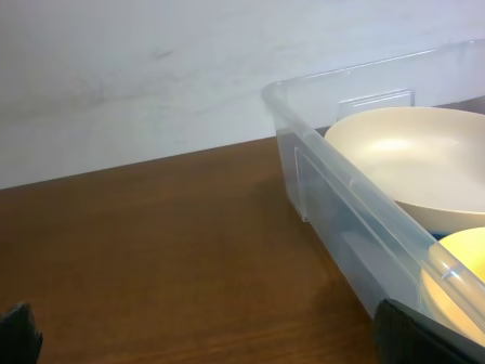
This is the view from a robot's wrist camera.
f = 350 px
The small pale round bowl seen at (x=459, y=163) right of the gripper? (Y/N)
Y.
What's the camera depth reading for the small pale round bowl seen at (x=459, y=163) (cm)? Just the number.
37.8
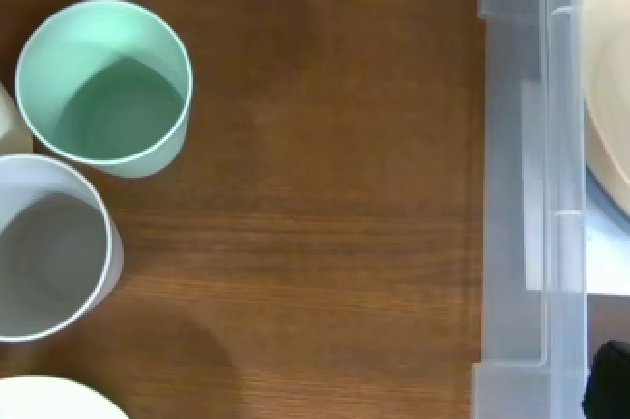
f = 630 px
The green cup seen at (x=107, y=80) right of the gripper? (Y/N)
N.
What's the camera depth reading for the green cup seen at (x=107, y=80) (cm)? Just the number.
34.9
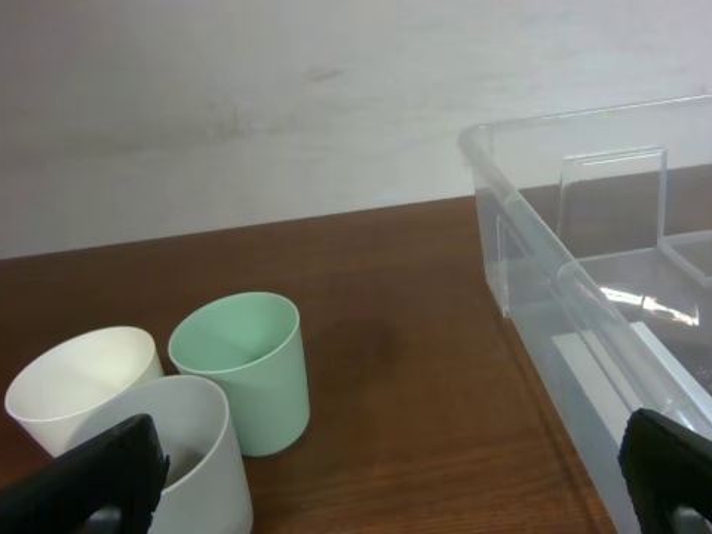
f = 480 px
The green cup seen at (x=236, y=346) right of the gripper? (Y/N)
N.
What's the camera depth reading for the green cup seen at (x=236, y=346) (cm)? Just the number.
32.8
